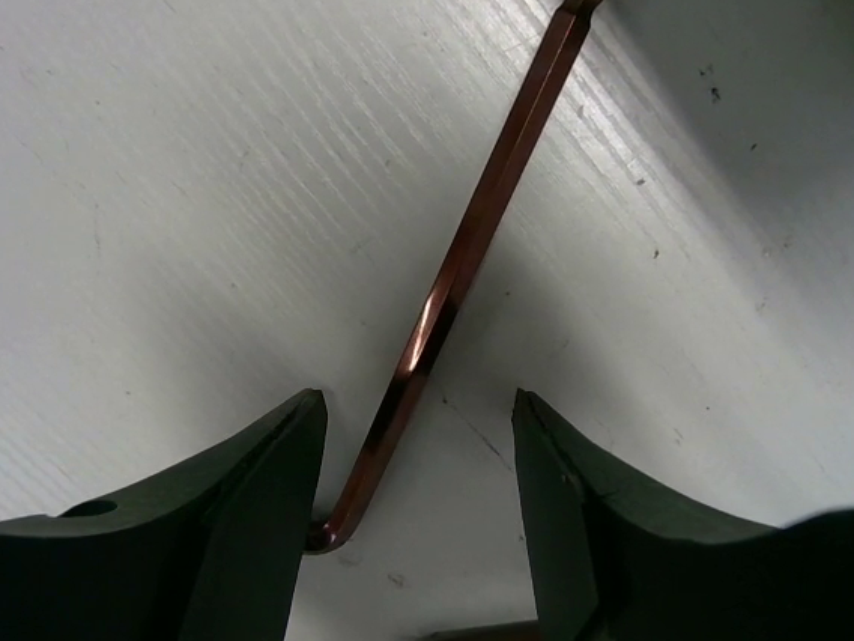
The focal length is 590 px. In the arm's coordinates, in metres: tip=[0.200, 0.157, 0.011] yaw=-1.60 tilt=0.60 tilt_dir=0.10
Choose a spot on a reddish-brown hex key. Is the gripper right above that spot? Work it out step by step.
Reddish-brown hex key: at (567, 30)
Spot straight below the gripper: (417, 405)
Offset right in the picture ~ 0.032 m
Offset up in the picture ~ 0.085 m
Picture right, in the arm's axes = (cos(yaw), sin(yaw)) = (cos(-1.60), sin(-1.60)) = (-0.029, -1.000)
Picture up, in the arm's axes = (-sin(yaw), cos(yaw)) = (1.000, -0.029)
Move = offset right * picture right + offset up * picture up = 0.032 * (-0.029, -1.000) + 0.085 * (1.000, -0.029) = (0.084, -0.034) m
Goal = tip + move = (0.200, 0.157) + (0.084, -0.034) = (0.284, 0.123) m
Distance to move = sqrt(0.084**2 + (-0.034)**2) = 0.091 m
Lined up (within 0.02 m)? 0.091 >= 0.02, so no
